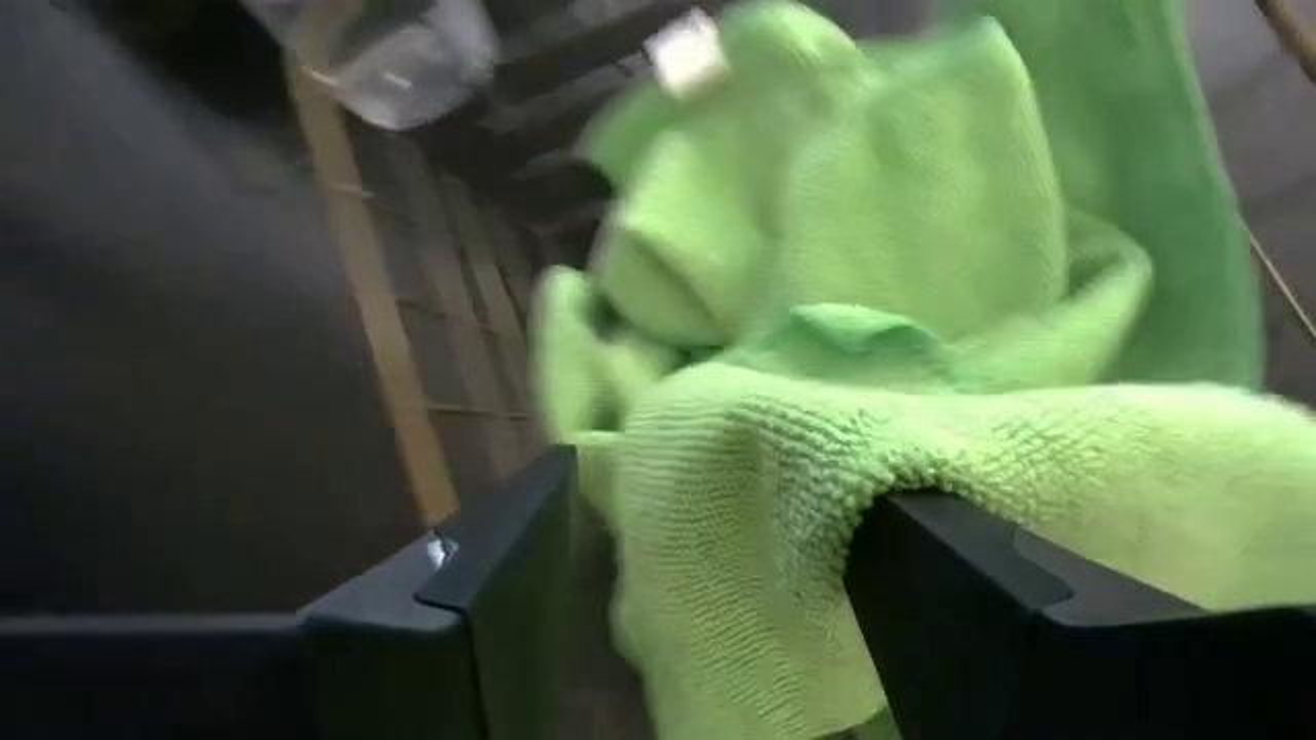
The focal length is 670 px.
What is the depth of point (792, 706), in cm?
11.4
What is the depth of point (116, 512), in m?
0.285
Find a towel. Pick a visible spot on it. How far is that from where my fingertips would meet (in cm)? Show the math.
Where the fingertips would meet: pixel (720, 481), depth ~ 10.9 cm
Towel: pixel (911, 294), depth ~ 18.2 cm
Ahead = object depth - fingertip depth = 18.2 - 10.9 = 7.3 cm
Right of the fingertips ~ 5.9 cm
Down from the fingertips ~ -3.8 cm
Straight-line distance = sqrt(ahead**2 + right**2 + down**2) = sqrt(7.3**2 + 5.9**2 + (-3.8)**2) = 10.1 cm
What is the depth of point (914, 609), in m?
0.081
